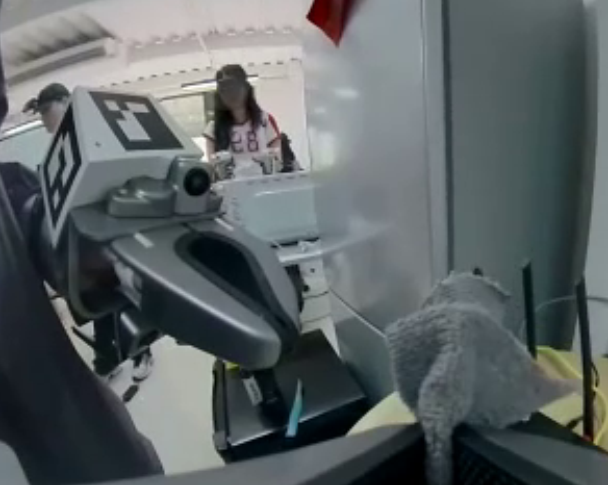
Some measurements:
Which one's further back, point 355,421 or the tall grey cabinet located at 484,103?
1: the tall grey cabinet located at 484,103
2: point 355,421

2: point 355,421

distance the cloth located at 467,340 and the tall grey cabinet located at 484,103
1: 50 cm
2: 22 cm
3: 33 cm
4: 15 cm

1: 50 cm

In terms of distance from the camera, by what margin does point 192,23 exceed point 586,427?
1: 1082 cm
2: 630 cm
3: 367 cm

3: 367 cm

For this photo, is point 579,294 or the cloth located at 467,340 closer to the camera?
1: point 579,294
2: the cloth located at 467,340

2: the cloth located at 467,340

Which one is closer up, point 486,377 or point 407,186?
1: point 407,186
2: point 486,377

2: point 486,377

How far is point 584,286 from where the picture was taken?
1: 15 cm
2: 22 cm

2: 22 cm

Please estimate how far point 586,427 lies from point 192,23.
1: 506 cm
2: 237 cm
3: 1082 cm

1: 506 cm

